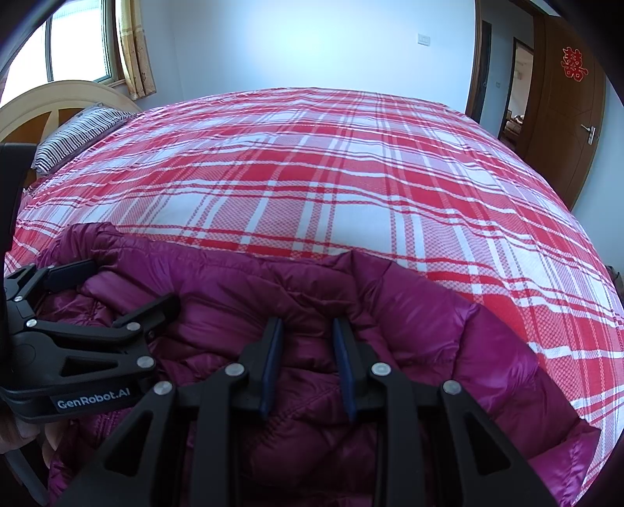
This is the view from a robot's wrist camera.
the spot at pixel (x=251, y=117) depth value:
41 cm
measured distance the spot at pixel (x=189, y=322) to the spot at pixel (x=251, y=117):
44 cm
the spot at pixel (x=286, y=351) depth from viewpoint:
11 cm
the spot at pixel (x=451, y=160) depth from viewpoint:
27 cm
